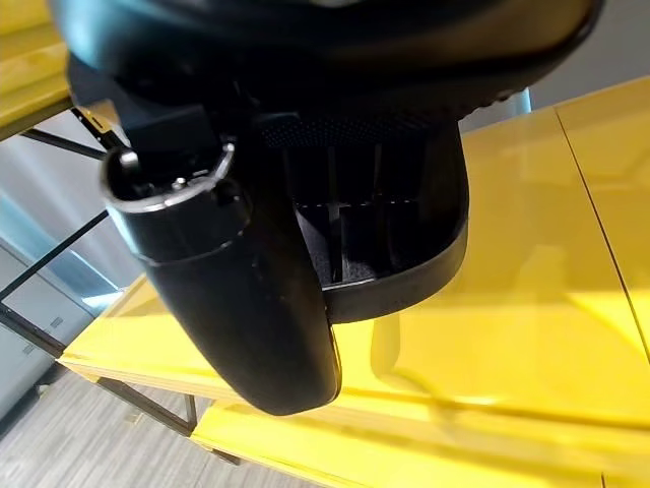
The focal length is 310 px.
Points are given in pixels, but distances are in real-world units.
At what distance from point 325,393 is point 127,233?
0.06 meters

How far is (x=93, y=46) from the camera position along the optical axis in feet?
0.15

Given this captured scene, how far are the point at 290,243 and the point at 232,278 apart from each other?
1.5cm

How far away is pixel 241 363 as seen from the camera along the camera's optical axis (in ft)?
0.23

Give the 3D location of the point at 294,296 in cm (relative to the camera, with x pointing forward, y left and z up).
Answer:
(6.6, 0.6, -0.9)

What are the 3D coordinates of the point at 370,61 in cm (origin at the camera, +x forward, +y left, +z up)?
(4.8, -0.7, 3.0)

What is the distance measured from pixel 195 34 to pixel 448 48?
0.122 ft

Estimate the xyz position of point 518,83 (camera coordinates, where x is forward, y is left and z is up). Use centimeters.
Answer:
(5.4, -3.5, 3.0)

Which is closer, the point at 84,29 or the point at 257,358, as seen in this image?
the point at 84,29

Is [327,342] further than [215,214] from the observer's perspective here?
Yes

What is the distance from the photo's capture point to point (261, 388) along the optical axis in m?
0.07

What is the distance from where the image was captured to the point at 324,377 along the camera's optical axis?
0.08 metres

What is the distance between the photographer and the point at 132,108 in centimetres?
5.2

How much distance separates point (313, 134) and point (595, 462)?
20.6 cm

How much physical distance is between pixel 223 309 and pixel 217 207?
0.067 feet

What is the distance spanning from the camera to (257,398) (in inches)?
3.03

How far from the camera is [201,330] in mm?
65

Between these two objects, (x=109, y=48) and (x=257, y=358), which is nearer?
(x=109, y=48)

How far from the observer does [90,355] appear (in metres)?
0.52

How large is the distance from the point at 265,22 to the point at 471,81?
0.04 metres

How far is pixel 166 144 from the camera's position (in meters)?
0.06
